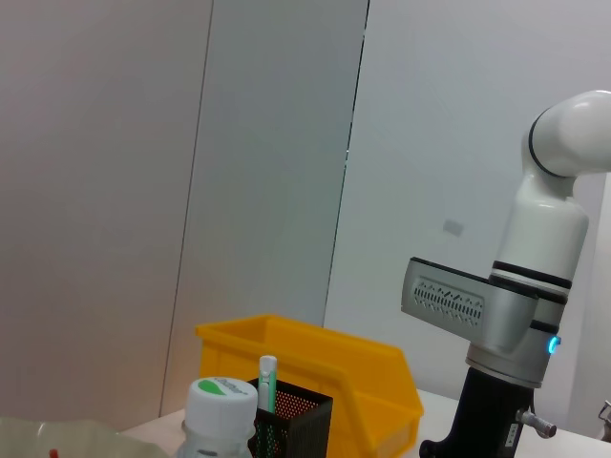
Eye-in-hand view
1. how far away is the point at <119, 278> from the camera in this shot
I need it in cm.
around 58.0 cm
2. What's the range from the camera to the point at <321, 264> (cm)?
around 97.4 cm
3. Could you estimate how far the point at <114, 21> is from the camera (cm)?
around 52.4 cm
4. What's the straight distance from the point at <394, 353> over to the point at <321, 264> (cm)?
around 34.9 cm
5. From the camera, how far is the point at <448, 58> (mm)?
around 929 mm
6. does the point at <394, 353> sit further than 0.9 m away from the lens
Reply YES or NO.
NO
